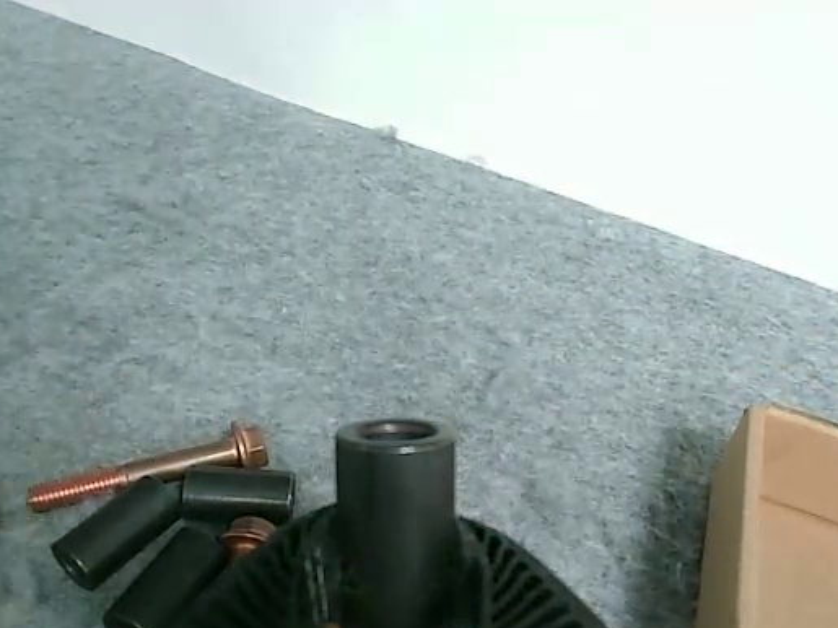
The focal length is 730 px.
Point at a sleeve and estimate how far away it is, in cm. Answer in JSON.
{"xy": [392, 482], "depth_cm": 11.2}
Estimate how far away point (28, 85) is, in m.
0.44
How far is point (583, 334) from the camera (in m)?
0.34
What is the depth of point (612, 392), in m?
0.32
